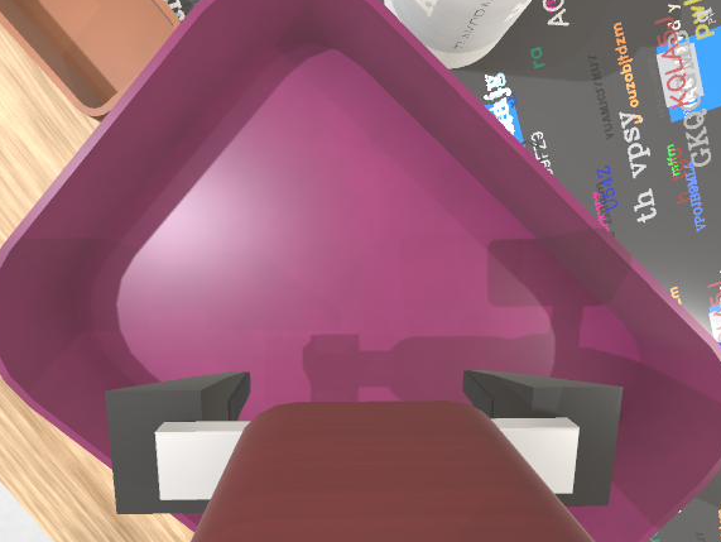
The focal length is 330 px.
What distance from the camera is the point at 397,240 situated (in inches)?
7.39

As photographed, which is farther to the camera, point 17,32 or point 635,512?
point 635,512

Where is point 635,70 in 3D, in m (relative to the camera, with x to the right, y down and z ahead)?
(0.149, -0.109, 0.193)

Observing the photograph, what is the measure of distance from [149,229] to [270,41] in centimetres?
11.7

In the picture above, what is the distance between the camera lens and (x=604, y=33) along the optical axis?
0.623 ft

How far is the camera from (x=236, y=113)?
17.5 cm

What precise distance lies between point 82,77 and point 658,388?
0.356 metres

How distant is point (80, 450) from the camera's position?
0.189 metres

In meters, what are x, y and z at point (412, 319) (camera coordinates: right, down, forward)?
(0.029, 0.028, 0.192)

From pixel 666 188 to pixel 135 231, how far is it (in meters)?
0.300

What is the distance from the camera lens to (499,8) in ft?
0.457

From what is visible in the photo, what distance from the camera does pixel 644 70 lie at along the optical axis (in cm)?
19.3

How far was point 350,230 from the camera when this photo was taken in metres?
0.185

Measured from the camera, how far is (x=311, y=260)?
0.607 ft

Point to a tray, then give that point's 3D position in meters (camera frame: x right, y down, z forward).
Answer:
(341, 250), at (-0.012, -0.011, 0.186)

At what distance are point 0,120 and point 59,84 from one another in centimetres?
6.9
